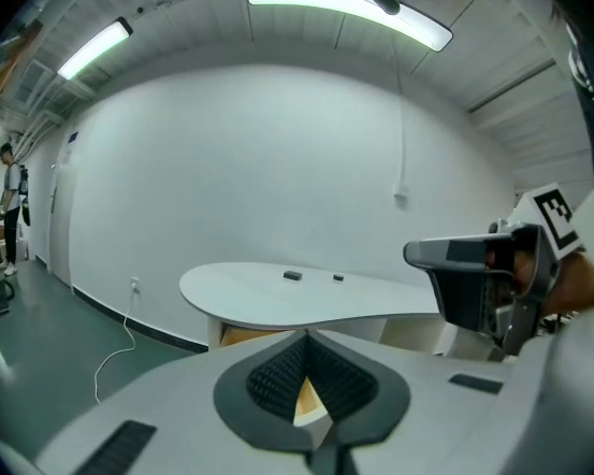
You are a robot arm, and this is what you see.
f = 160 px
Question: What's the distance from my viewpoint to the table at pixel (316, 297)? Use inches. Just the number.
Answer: 18.7

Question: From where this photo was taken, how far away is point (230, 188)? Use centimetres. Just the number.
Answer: 92.5

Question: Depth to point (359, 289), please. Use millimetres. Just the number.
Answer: 621

